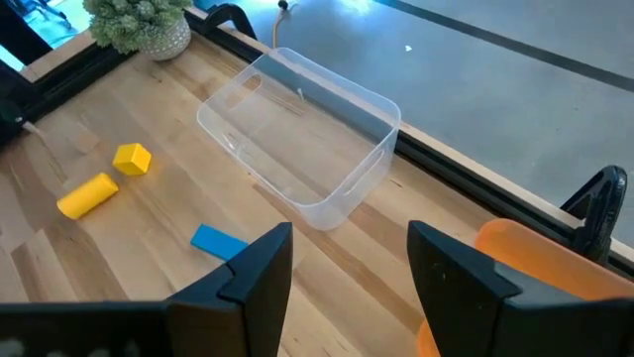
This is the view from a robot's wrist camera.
A vertical line sweeps across the photo from left to right. Which does it reach last, the yellow bar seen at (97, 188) or the blue block seen at (214, 242)? Answer in JSON.
Answer: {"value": "the blue block"}
If a vertical crop line were drawn between the blue block seen at (214, 242) and the yellow bar, which side, left or right, should you keep to retain the blue block seen at (214, 242)? Answer in JSON.
Answer: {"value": "right"}
In pixel coordinates with the origin at the top-left and y increasing downward, which has the larger y value: the blue block seen at (214, 242) or the yellow bar? Answer in JSON.
Answer: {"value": "the blue block"}
